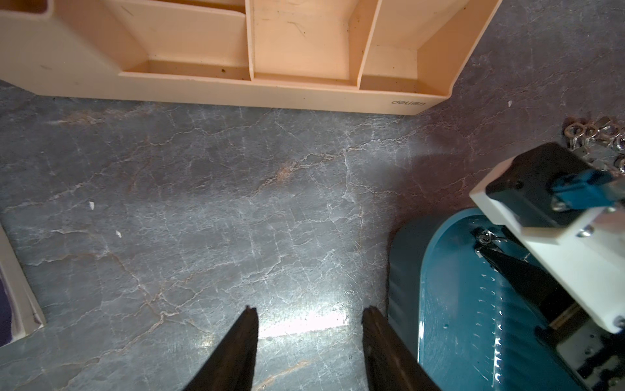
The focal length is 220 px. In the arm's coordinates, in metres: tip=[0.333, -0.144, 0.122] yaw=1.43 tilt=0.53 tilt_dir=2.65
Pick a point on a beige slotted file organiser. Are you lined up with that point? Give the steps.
Beige slotted file organiser: pixel (270, 51)
Going straight down, the gripper lands at: (286, 254)
Gap right in the picture ≈ -0.016 m
Gap up in the picture ≈ 0.155 m
Picture right, in the arm's axes = (cos(yaw), sin(yaw)) = (cos(1.43), sin(1.43)) = (0.140, 0.990)
Picture up, in the arm's axes = (-sin(yaw), cos(yaw)) = (-0.990, 0.140)
Move = gap right * picture right + gap up * picture up = -0.016 * (0.140, 0.990) + 0.155 * (-0.990, 0.140) = (-0.156, 0.006) m
Target = tip + move = (0.333, -0.144) + (-0.156, 0.006) = (0.177, -0.138) m
Length of the move = sqrt((-0.156)^2 + 0.006^2) = 0.156 m
Lined up (within 0.02 m)? 0.156 >= 0.02, so no
